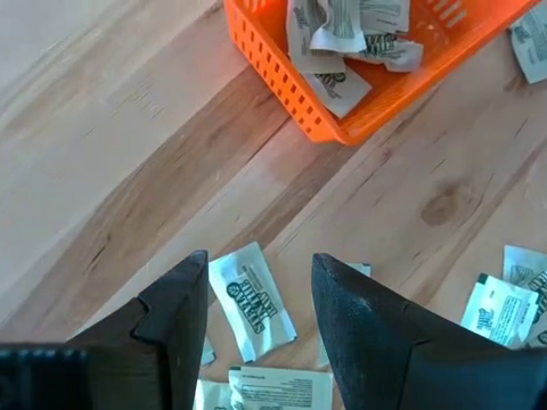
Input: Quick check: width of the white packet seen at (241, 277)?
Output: About 0.03 m.
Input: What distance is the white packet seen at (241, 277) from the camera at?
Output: About 0.22 m.
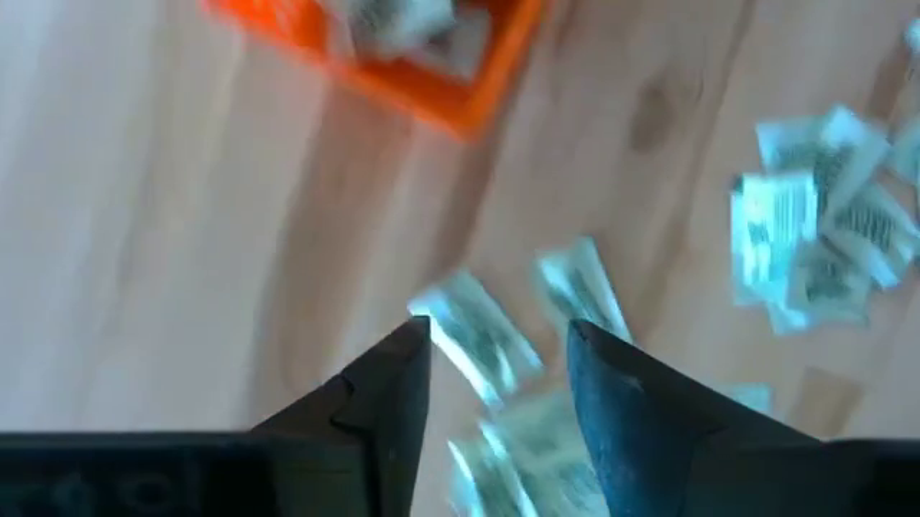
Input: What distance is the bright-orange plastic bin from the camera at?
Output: About 0.17 m.
